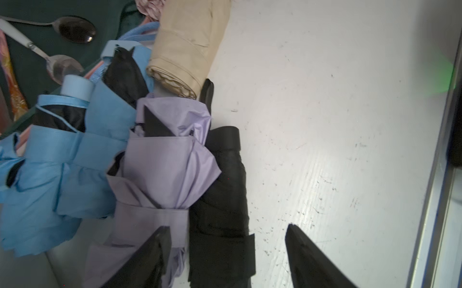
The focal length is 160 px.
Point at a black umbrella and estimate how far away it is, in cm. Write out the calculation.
Pixel: (220, 199)
Opposite edges: (190, 207), (247, 207)
Span in pixels = 247 - 190 = 57 px
Real span ≈ 5.3 cm
Depth = focal length * real span / span in pixels = 160 * 5.3 / 57 = 14.9 cm
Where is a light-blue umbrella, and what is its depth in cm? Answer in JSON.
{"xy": [49, 174], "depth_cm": 15.5}
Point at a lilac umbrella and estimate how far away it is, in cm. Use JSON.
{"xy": [164, 159], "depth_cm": 13.9}
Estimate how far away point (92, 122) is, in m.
0.16
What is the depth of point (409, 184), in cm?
17.7
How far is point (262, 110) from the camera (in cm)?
20.4
